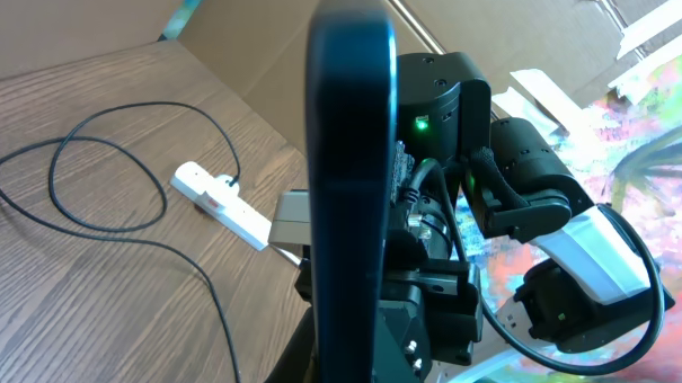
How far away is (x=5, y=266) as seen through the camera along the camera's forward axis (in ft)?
1.336

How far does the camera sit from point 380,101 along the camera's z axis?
0.141ft

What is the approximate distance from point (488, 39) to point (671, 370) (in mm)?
1324

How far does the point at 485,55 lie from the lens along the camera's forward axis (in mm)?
845

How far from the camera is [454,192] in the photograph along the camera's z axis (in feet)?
0.861

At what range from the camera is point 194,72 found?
0.891m

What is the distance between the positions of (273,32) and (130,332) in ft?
2.361

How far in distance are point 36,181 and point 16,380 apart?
0.810 ft

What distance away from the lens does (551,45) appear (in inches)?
31.97

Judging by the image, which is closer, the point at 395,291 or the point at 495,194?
the point at 395,291

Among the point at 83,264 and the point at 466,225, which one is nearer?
the point at 83,264

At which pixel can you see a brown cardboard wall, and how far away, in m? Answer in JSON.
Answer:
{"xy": [279, 60], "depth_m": 0.922}

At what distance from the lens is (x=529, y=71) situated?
0.846 m

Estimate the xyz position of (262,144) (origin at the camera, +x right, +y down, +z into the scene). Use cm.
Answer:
(-19.4, -11.5, 91.0)

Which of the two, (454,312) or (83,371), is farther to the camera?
(83,371)

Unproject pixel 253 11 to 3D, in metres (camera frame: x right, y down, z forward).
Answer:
(-0.209, -0.429, 0.877)

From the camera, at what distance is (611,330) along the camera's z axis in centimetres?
35.9

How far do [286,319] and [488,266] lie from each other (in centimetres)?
74.3
